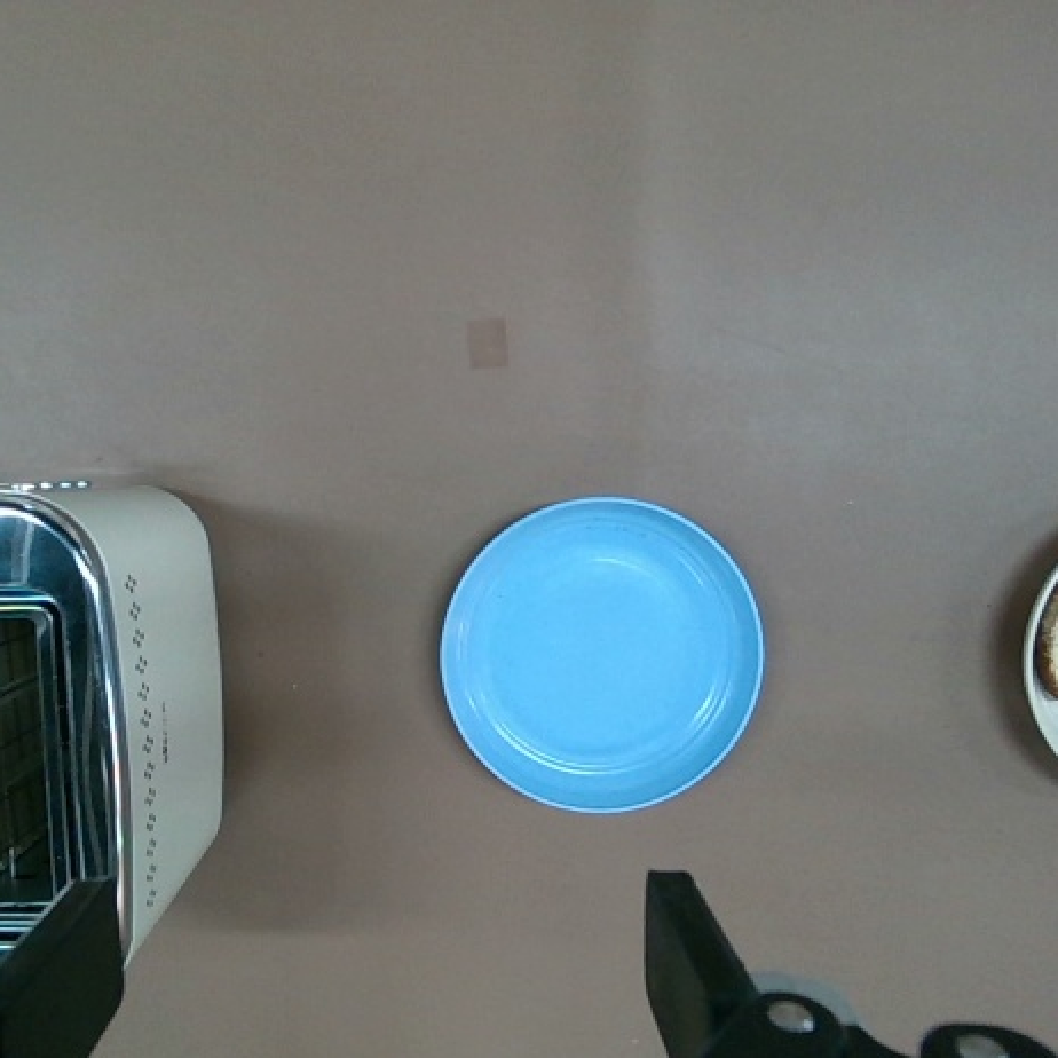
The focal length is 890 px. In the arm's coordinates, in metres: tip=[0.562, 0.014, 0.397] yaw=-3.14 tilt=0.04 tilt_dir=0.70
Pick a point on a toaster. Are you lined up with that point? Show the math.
Toaster: pixel (53, 601)
Going straight down, the gripper lands at: (450, 583)
Gap right in the picture ~ -0.169 m
Gap up in the picture ~ 0.020 m (measured parallel to the ground, though from here the point appears below the landing spot)
Picture right, in the arm's axes = (cos(yaw), sin(yaw)) = (cos(-3.14), sin(-3.14)) = (-1.000, -0.002)
Picture up, in the arm's axes = (-sin(yaw), cos(yaw)) = (0.002, -1.000)
Move = gap right * picture right + gap up * picture up = -0.169 * (-1.000, -0.002) + 0.020 * (0.002, -1.000) = (0.169, -0.020) m
Target = tip + move = (0.562, 0.014) + (0.169, -0.020) = (0.731, -0.006) m
Distance to move = sqrt(0.169**2 + (-0.020)**2) = 0.170 m
Lined up (within 0.02 m)? 0.170 >= 0.02, so no
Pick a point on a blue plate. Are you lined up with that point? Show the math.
Blue plate: pixel (603, 630)
Going straight down, the gripper lands at: (450, 583)
Gap right in the picture ~ 0.096 m
Gap up in the picture ~ -0.031 m
Picture right, in the arm's axes = (cos(yaw), sin(yaw)) = (cos(-3.14), sin(-3.14)) = (-1.000, -0.002)
Picture up, in the arm's axes = (-sin(yaw), cos(yaw)) = (0.002, -1.000)
Move = gap right * picture right + gap up * picture up = 0.096 * (-1.000, -0.002) + (-0.031) * (0.002, -1.000) = (-0.096, 0.031) m
Target = tip + move = (0.562, 0.014) + (-0.096, 0.031) = (0.466, 0.045) m
Distance to move = sqrt((-0.096)**2 + 0.031**2) = 0.101 m
Lined up (within 0.02 m)? 0.101 >= 0.02, so no
